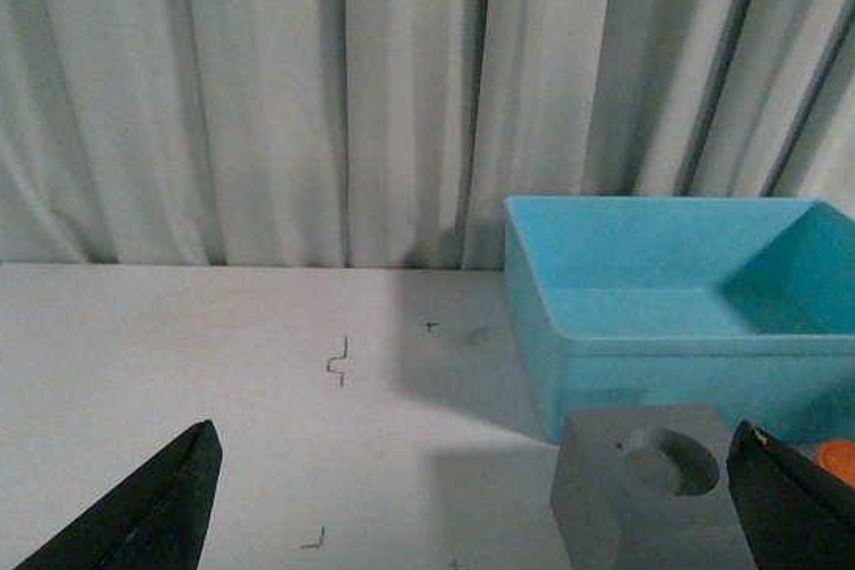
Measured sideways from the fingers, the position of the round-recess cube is 11.6 cm to the right.
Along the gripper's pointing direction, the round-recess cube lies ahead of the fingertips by 12.5 cm.
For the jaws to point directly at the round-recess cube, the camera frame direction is down.
